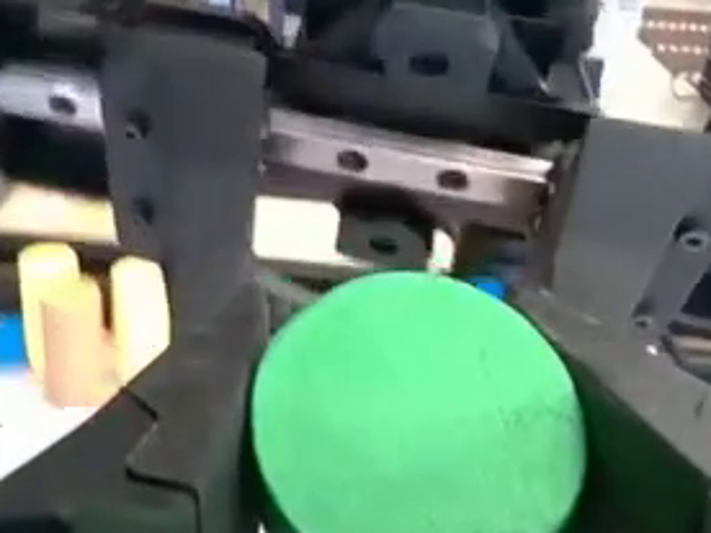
> When you look at this picture and think about how far things are from the camera, which would you say is nearer, the cylinder at (x=418, y=420) or pixel (x=307, y=184)? Tell me briefly.
That's the cylinder at (x=418, y=420).
> the depth at pixel (x=194, y=204)? Tell me briefly.
It's roughly 153 mm from the lens.
> Which is further off, pixel (x=686, y=63) or pixel (x=261, y=93)? Tell me briefly.
My answer is pixel (x=686, y=63).
> Between pixel (x=683, y=405) and the cylinder at (x=418, y=420), how far is it? Tell me briefly.
About 23 mm apart.
> Range to pixel (x=683, y=405)? Tell me briefly.
Somewhere near 74 mm.
> What's the z-distance of pixel (x=694, y=73) from the camera? Tell me briefly.
Pixel (x=694, y=73) sits about 3671 mm away.
> Check: pixel (x=75, y=281) nearer than 500 mm to camera? (yes/no)
Yes
